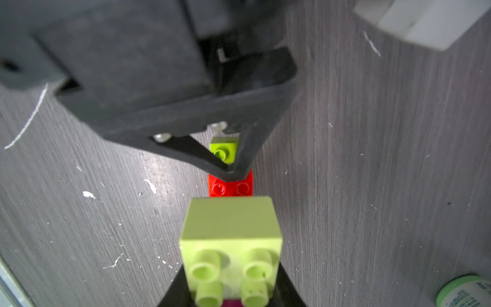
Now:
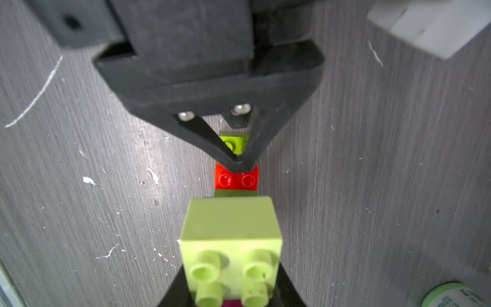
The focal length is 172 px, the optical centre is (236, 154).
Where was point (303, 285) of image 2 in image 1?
[310, 284]
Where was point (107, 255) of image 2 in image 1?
[113, 264]
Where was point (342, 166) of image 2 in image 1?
[343, 163]
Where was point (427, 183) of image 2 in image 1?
[436, 175]
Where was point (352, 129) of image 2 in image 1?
[351, 125]
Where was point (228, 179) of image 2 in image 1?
[221, 188]
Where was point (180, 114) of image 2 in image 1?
[155, 136]
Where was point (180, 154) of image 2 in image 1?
[175, 163]
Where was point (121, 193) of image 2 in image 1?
[121, 205]
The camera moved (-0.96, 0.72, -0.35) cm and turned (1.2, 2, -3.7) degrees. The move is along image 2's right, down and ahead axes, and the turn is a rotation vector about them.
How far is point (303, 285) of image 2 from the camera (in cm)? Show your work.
Same point in image 1: (310, 284)
Lens distortion: small, but non-square pixels can throw off triangulation
Estimated depth ≈ 20.9 cm
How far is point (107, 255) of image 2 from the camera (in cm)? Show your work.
Same point in image 1: (113, 264)
Lens distortion: small, but non-square pixels can throw off triangulation
Estimated depth ≈ 18.6 cm
